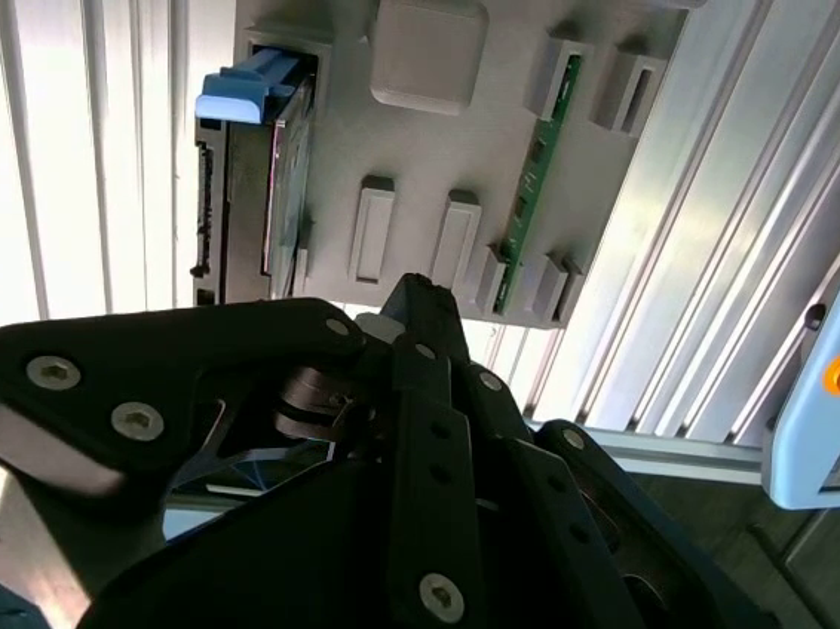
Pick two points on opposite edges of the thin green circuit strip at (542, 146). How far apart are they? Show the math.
True size ~ 13.3 cm
Edges: (494, 310), (569, 57)
Size in the image = sqrt((569 - 494)**2 + (310 - 57)**2) = 264 px
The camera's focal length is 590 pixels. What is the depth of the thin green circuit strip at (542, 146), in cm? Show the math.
Depth = focal length * true size / size in the image = 590 * 13.3 / 264 = 29.7 cm
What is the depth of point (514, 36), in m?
0.28
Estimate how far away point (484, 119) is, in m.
0.29
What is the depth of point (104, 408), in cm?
7.4
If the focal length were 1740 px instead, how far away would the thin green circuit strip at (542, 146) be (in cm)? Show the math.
Depth = focal length * true size / size in the image = 1740 * 13.3 / 264 = 87.7 cm
